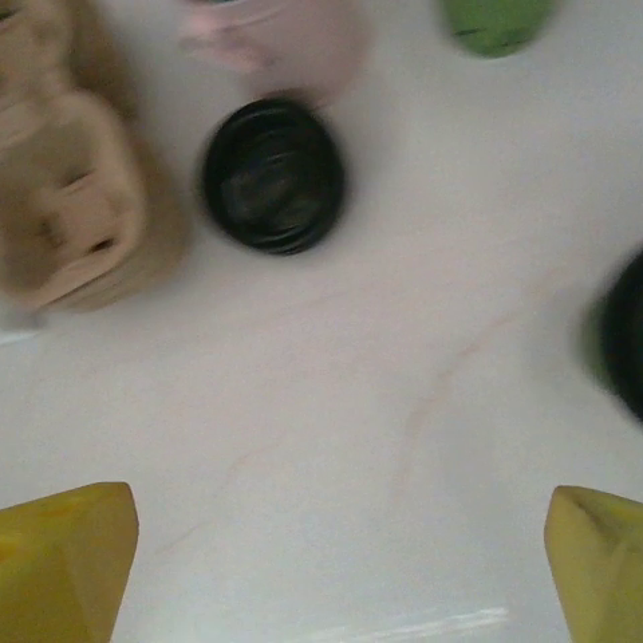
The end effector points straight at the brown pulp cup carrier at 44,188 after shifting eighteen centimetres left and zero centimetres up.
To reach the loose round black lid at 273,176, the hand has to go left.
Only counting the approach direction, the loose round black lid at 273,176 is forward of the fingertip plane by twenty-six centimetres.
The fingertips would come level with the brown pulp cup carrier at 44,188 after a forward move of twenty-five centimetres.
